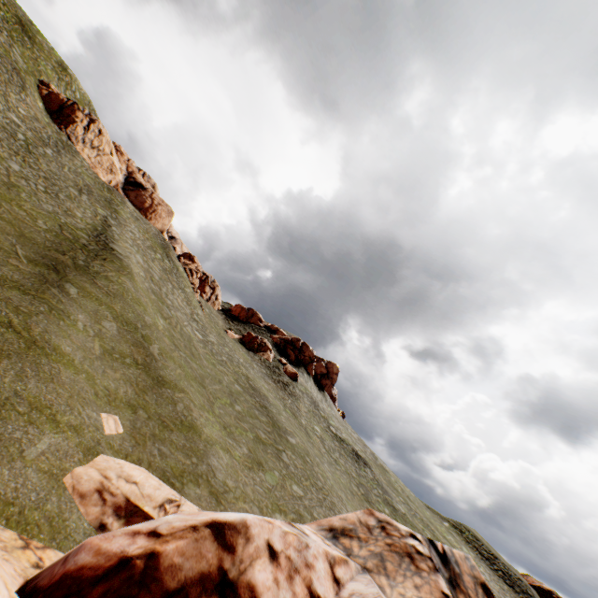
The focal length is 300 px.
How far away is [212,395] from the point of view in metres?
22.6

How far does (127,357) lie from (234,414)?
393 inches

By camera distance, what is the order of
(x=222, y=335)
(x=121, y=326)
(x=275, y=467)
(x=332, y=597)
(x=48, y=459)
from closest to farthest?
(x=332, y=597)
(x=48, y=459)
(x=121, y=326)
(x=275, y=467)
(x=222, y=335)

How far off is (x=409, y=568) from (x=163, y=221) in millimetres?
56407

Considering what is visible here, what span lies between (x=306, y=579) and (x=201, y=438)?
11.1 meters

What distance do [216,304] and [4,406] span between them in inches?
2040

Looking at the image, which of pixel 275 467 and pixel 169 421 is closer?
pixel 169 421

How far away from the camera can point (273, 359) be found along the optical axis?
51.2 meters

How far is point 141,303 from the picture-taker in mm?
21922

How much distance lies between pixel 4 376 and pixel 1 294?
4.69 m

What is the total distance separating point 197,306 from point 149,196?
80.2 ft

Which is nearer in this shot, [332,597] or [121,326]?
[332,597]

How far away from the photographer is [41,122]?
35531mm

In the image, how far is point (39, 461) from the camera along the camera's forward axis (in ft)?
27.0

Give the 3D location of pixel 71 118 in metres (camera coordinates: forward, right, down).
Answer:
(43.34, -32.98, -26.21)

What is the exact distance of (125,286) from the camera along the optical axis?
21.2 m

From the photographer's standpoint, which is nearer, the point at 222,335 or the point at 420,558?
the point at 420,558

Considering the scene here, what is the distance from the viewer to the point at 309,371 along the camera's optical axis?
198 feet

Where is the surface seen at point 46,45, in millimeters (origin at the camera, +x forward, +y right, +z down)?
(54375, -45964, -46134)

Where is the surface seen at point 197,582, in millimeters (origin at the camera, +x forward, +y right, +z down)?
(4695, -1592, 4453)

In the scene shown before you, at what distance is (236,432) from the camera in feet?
68.6

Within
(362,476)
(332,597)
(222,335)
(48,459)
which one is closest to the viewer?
(332,597)

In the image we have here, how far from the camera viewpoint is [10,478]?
7336 millimetres
